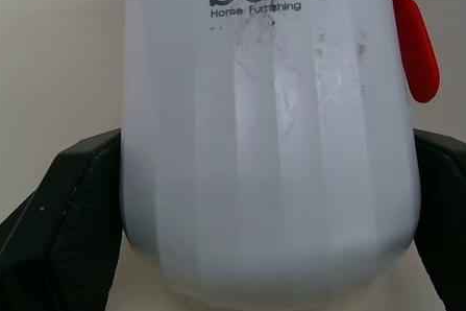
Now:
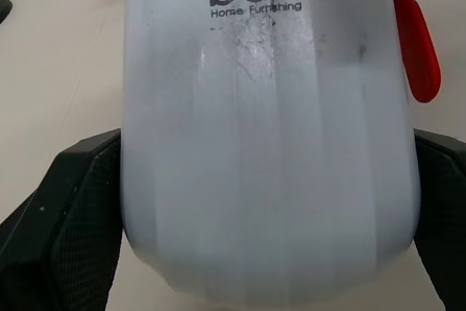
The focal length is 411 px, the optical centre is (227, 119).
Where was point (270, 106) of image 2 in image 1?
moved
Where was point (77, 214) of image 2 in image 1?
on the gripper
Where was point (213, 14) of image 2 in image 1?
moved
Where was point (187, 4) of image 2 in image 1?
moved
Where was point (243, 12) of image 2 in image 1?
moved
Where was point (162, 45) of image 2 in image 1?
moved
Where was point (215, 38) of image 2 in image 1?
moved
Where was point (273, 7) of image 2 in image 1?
moved
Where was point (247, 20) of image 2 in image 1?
moved
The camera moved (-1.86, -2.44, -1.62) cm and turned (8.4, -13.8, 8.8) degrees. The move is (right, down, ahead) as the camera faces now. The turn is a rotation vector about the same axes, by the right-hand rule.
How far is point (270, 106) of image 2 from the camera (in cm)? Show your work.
Match in image 1: it moved, so can't triangulate
Depth ≈ 7.4 cm
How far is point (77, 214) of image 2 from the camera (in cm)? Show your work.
Match in image 1: it moves with the camera, so can't triangulate
Depth ≈ 6.7 cm
